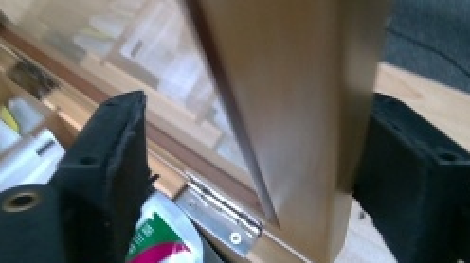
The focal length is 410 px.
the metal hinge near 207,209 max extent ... 3.6 cm
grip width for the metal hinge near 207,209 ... 1.4 cm
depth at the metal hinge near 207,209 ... 17.2 cm
